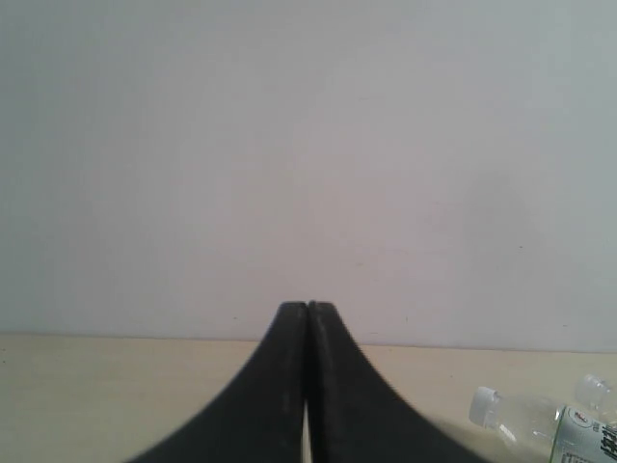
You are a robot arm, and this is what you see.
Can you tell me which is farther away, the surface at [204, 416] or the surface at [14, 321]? the surface at [14, 321]
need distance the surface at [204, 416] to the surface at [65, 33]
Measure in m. 0.632 meters
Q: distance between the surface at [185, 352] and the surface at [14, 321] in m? 0.251 meters
